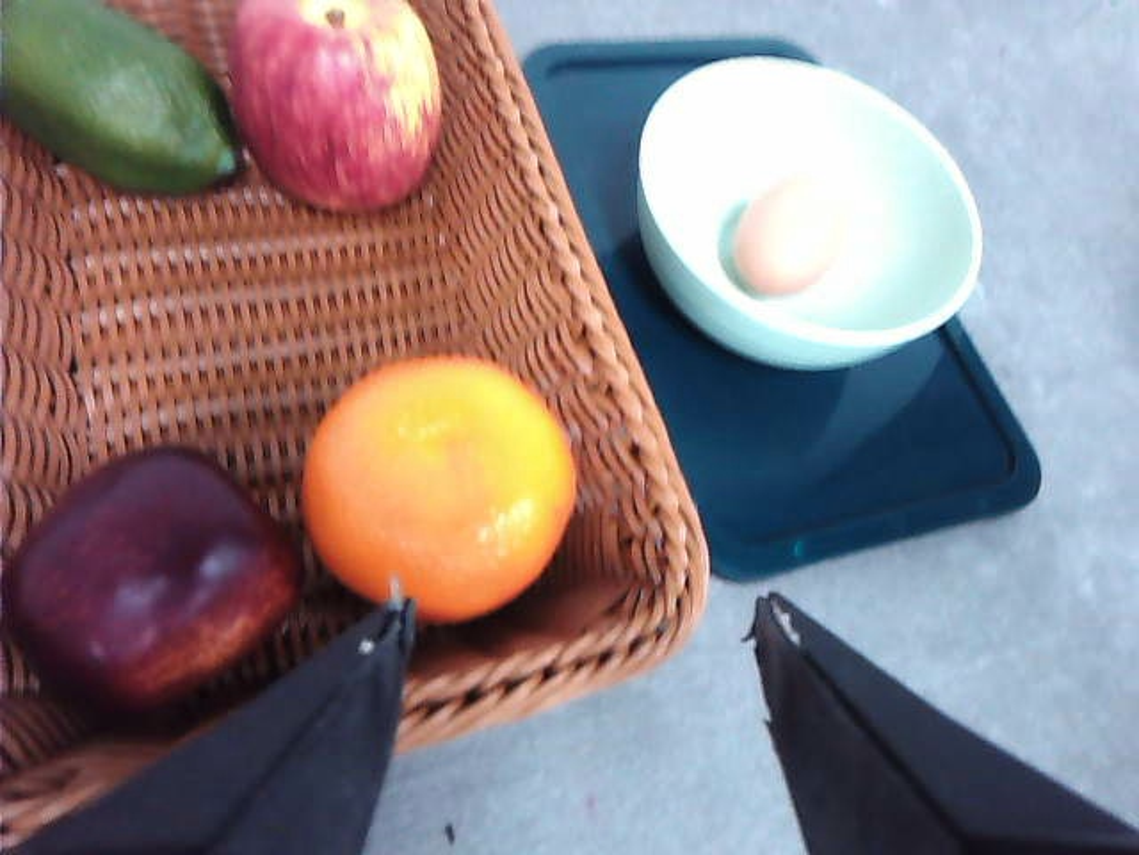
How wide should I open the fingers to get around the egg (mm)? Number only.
56
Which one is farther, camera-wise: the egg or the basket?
egg
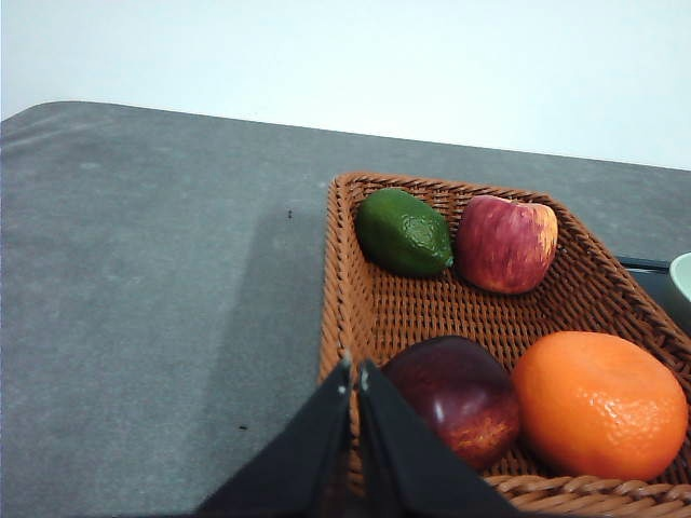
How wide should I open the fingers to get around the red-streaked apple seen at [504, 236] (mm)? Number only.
69
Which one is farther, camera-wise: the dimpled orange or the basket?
basket
